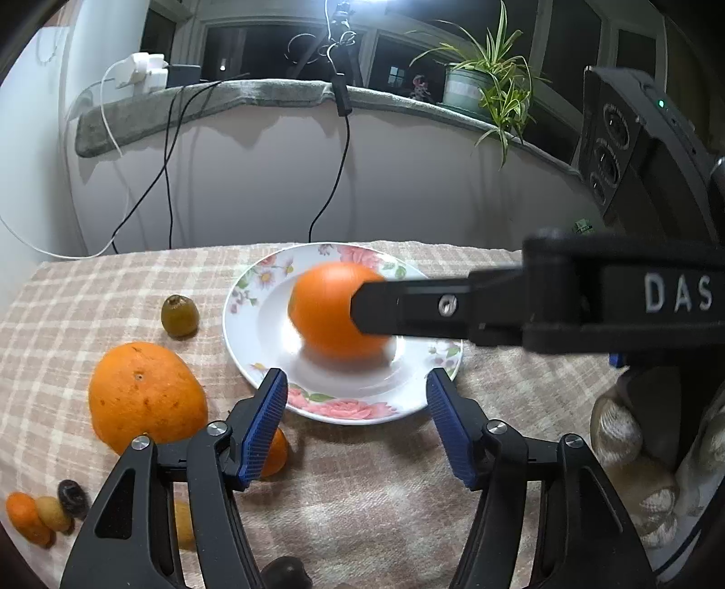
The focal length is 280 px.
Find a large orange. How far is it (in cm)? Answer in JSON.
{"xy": [318, 309], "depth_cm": 15.4}
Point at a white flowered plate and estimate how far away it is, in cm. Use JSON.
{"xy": [381, 389], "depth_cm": 17.6}
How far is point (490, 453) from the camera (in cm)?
6.8
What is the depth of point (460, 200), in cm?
50.1
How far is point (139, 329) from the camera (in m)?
0.184
